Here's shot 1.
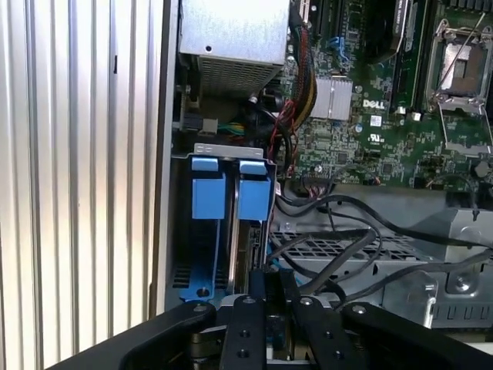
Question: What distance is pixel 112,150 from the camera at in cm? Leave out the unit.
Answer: 33.1

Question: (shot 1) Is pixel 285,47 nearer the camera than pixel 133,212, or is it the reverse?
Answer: pixel 285,47

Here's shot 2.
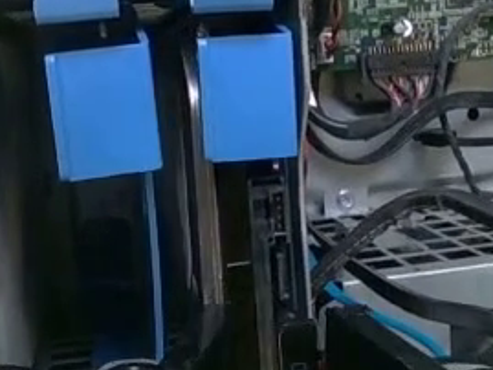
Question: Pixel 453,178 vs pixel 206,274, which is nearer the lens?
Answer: pixel 206,274

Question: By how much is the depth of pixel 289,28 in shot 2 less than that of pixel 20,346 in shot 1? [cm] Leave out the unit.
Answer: 19.0

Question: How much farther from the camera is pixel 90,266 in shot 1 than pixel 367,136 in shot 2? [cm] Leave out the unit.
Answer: 4.8

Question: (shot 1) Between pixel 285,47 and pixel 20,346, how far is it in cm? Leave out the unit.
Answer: 41.6

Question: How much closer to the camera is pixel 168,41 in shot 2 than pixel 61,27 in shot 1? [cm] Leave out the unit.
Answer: 15.2

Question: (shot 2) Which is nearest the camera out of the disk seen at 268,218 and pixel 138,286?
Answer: disk seen at 268,218

